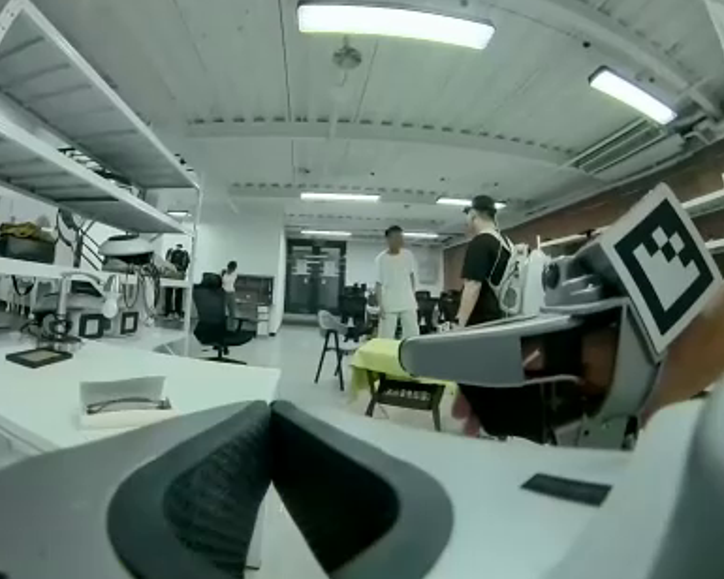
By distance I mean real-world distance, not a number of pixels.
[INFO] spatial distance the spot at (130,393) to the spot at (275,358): 352cm
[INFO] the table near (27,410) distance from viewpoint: 24cm
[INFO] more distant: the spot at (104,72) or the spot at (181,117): the spot at (181,117)
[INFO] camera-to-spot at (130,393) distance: 39cm
